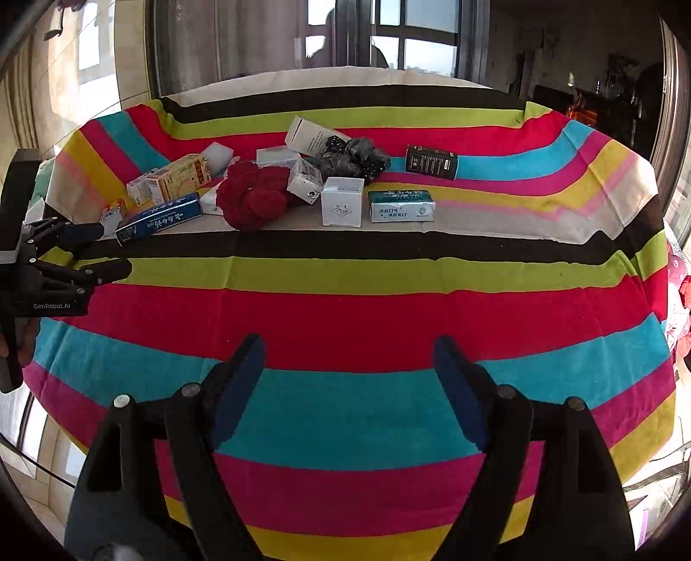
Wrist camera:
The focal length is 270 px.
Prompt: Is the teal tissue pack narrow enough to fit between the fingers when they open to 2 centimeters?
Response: no

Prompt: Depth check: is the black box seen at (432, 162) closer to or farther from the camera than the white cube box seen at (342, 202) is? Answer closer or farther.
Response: farther

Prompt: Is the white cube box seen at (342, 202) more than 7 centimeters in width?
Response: no

